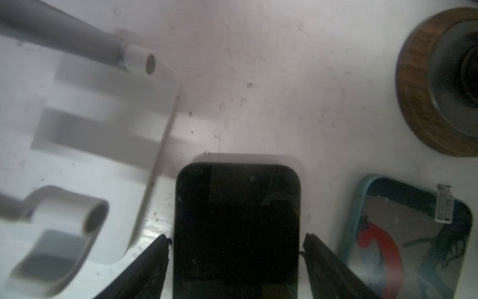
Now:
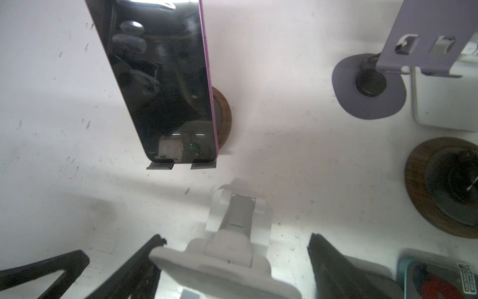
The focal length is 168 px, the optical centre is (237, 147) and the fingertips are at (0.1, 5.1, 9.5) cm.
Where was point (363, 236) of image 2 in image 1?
[317, 144]
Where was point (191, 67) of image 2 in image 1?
out of view
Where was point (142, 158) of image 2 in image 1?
out of view
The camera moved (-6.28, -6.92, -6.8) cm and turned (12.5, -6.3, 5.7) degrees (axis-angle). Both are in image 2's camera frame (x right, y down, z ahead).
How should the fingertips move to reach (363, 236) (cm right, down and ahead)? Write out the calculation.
In image 1: (317, 144)
Lens distortion: small, but non-square pixels can throw off triangulation
Estimated depth ≈ 17.0 cm
Right of the camera ≈ 12.8 cm
Down from the camera ≈ 8.4 cm
Offset = (right, down, depth) - fingertips = (12.8, 8.4, 17.0) - (0.1, 5.1, 9.5) = (12.7, 3.3, 7.5) cm
Between the fingers? no
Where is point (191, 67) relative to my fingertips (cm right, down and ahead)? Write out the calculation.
In image 1: out of view, so can't triangulate
Estimated depth ≈ 12.1 cm
Right of the camera ≈ -3.3 cm
Down from the camera ≈ -5.4 cm
Offset = (right, down, depth) - fingertips = (-3.3, -5.4, 12.1) - (0.1, 5.1, 9.5) = (-3.4, -10.5, 2.6) cm
Between the fingers? no
